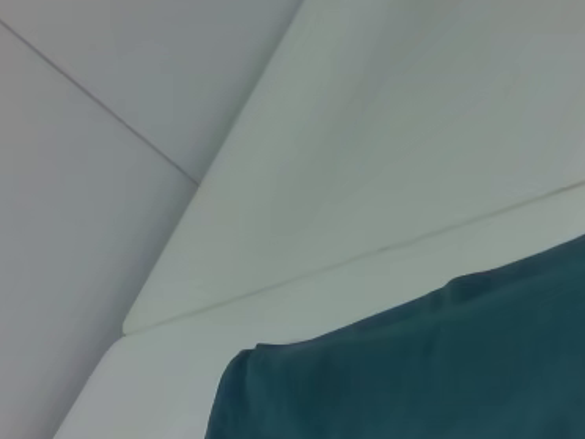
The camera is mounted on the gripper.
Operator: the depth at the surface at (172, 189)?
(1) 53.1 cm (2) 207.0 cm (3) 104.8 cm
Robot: 3
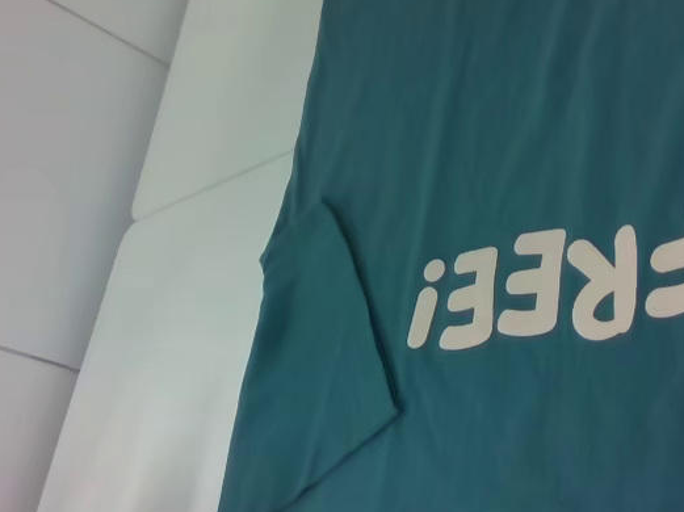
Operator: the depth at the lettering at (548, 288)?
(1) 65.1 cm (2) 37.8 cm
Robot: 2
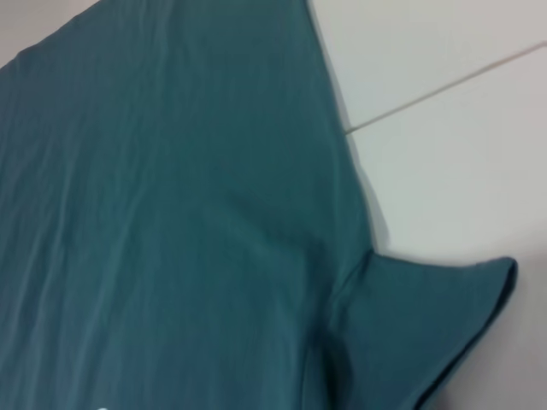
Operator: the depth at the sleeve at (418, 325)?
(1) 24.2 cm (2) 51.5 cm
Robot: 1
